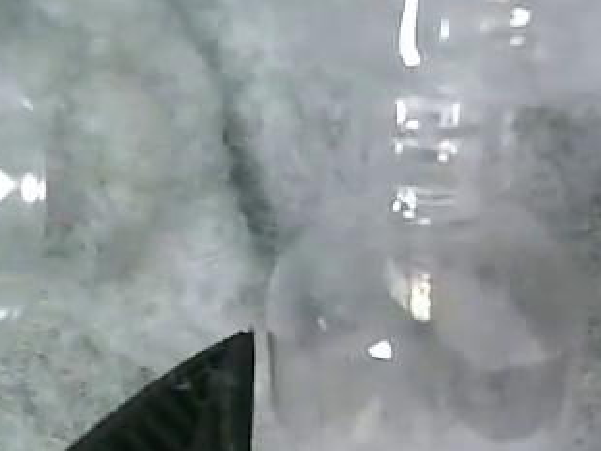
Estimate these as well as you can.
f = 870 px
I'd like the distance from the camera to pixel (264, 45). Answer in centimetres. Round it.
12cm
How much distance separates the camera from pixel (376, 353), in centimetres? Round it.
13cm
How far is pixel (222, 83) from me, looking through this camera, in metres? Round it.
0.13m
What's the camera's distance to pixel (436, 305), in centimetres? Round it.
13cm
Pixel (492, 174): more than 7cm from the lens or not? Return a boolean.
True
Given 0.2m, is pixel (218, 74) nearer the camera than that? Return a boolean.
True
